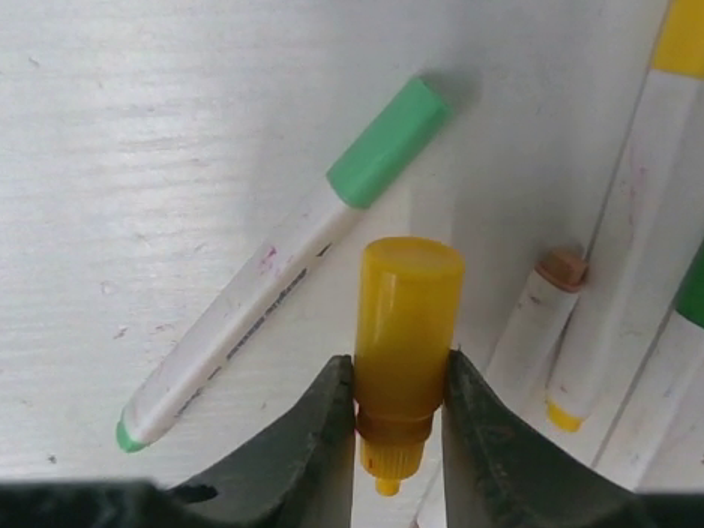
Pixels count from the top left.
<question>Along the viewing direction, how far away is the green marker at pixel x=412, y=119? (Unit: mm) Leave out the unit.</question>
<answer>143</answer>
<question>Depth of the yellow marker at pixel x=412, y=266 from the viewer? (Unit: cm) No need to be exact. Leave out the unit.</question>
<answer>12</answer>
